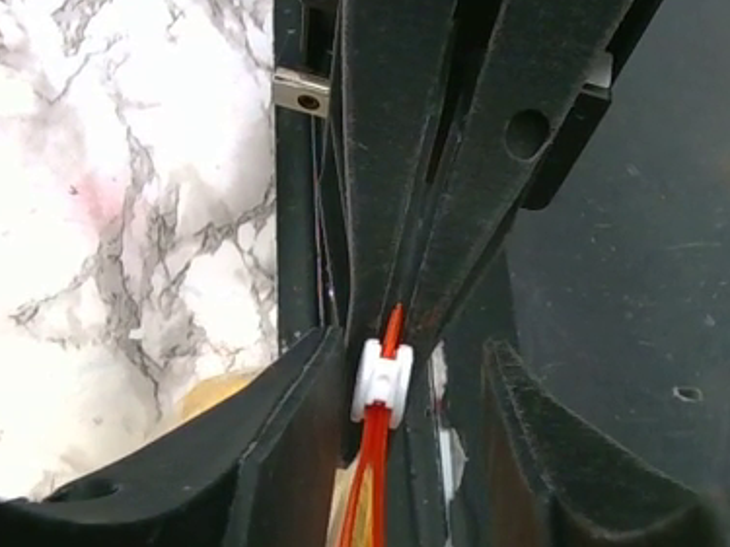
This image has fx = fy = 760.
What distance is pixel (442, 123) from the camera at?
14.1 centimetres
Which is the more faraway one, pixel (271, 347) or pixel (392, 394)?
pixel (271, 347)
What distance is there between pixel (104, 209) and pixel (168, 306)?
6.1 centimetres
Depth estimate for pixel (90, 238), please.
40.3 centimetres
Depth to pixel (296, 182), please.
45.8 centimetres
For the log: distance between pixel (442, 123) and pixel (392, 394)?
5.2 centimetres
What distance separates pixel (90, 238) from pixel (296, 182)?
12.0 centimetres
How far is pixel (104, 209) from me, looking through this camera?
41.0 centimetres
